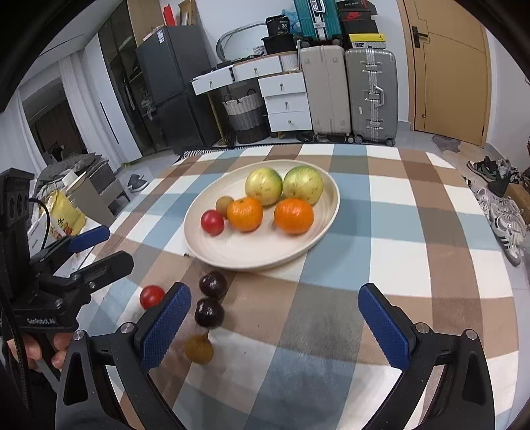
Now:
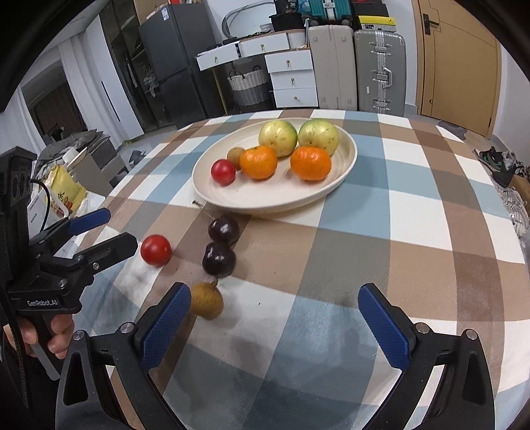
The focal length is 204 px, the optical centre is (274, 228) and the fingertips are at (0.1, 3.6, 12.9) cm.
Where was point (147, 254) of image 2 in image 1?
[146, 302]
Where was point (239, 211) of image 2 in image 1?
[226, 268]
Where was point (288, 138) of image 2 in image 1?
[272, 188]
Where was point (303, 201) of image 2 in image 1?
[285, 259]
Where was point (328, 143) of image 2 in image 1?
[311, 193]
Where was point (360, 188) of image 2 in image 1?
[342, 237]
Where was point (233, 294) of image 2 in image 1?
[222, 345]
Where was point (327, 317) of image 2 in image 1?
[303, 366]
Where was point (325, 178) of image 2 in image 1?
[308, 230]
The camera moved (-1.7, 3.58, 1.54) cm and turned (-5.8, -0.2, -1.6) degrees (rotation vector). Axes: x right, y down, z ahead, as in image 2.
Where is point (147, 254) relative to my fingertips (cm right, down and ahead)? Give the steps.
Same point in image 1: (146, 302)
Lens distortion: too large to triangulate
Depth ~ 17.9 cm
Right of the camera ~ -13.1 cm
Down from the camera ~ 2.6 cm
From the fingertips = (right, down, depth) - fingertips = (-13.1, 2.6, 17.9) - (0.1, 3.6, 12.9) = (-13.2, -1.0, 5.0) cm
If I closed now, would that point be between the fingertips? no
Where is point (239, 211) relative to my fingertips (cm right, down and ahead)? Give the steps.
Same point in image 1: (226, 268)
Lens distortion: small
Without the rotation = (226, 268) rotated by (5.8, 0.2, 1.6) degrees = (227, 246)
Shift in y = 246 - 211 = 35 px
Pixels from centre = 246 - 228 = 18 px
Depth = (focal length * move down - pixels from centre * move ahead) / shift = (204 * 3.58 - 18 * 1.54) / 35 = (730.32 - 27.72) / 35 = 702.6 / 35 = 20.1 cm
Right of the camera = (x - centre x) * depth / focal length = (239 - 274) * 20.1 / 204 = -3.4 cm
Down from the camera = (y - centre y) * depth / focal length = (211 - 228) * 20.1 / 204 = -1.7 cm
From the fingertips = (right, down, depth) - fingertips = (-3.4, -1.7, 20.1) - (0.1, 3.6, 12.9) = (-3.5, -5.3, 7.2) cm
If I closed now, would that point be between the fingertips? no
